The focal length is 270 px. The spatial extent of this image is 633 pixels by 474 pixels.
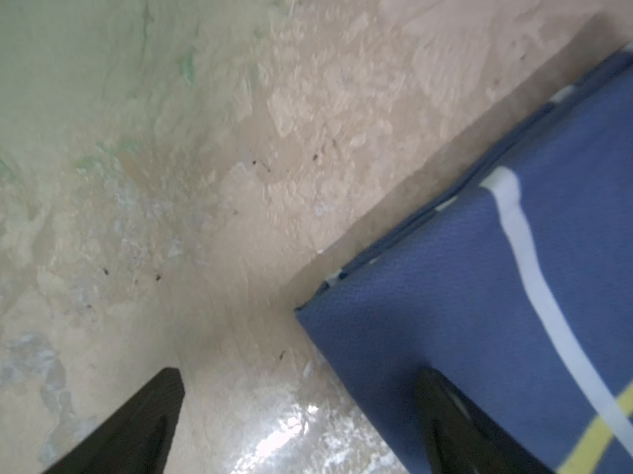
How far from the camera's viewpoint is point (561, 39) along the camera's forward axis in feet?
0.387

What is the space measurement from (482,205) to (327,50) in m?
0.083

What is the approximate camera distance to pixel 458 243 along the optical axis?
0.097m

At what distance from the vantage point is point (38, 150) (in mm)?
104

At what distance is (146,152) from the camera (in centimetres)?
10.7

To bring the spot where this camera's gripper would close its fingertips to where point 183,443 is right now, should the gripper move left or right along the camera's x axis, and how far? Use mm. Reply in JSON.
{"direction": "left", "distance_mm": 50}

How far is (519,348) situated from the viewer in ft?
0.351

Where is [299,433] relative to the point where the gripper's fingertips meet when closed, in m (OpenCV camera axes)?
(-0.001, 0.027, 0.018)

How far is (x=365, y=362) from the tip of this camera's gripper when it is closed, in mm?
25

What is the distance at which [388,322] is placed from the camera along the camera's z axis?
0.097m

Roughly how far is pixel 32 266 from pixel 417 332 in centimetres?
15.8

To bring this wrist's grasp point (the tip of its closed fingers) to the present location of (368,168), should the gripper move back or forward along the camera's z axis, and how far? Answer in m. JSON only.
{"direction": "forward", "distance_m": 0.018}

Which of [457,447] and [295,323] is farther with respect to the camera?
[295,323]

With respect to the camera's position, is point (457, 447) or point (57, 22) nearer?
point (457, 447)

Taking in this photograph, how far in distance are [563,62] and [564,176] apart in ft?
0.173

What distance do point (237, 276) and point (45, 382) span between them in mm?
94

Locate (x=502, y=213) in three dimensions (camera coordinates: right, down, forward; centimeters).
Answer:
(6.4, -0.8, 9.8)

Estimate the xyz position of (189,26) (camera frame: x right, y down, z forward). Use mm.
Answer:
(-53, -82, 107)

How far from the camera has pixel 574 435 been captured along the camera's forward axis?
108mm

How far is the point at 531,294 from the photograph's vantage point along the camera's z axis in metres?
0.107

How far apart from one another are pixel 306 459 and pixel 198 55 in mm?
165

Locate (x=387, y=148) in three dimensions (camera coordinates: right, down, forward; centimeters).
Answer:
(2.9, -3.4, 11.4)

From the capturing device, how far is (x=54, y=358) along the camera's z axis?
0.107 meters

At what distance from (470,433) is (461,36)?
0.441 feet

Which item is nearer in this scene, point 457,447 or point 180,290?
point 457,447
